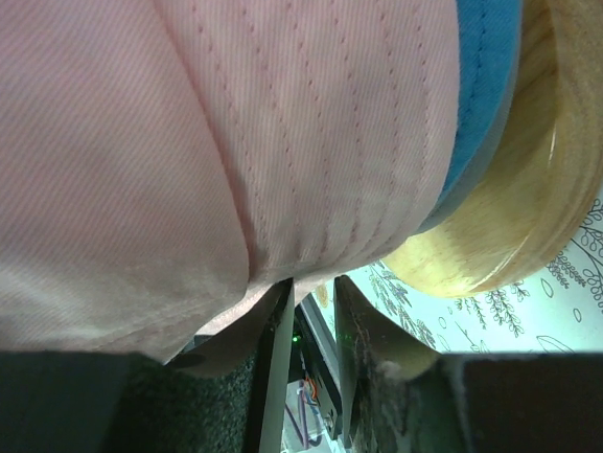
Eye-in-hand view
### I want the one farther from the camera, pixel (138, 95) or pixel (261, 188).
pixel (261, 188)

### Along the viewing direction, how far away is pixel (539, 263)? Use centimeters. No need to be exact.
13 centimeters

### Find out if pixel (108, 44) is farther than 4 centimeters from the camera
yes

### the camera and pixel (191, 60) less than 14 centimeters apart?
yes

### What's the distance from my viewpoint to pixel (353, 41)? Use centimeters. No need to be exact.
8 centimeters

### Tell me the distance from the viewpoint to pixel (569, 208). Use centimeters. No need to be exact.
12 centimeters

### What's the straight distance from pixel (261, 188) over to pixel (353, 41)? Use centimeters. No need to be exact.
3 centimeters

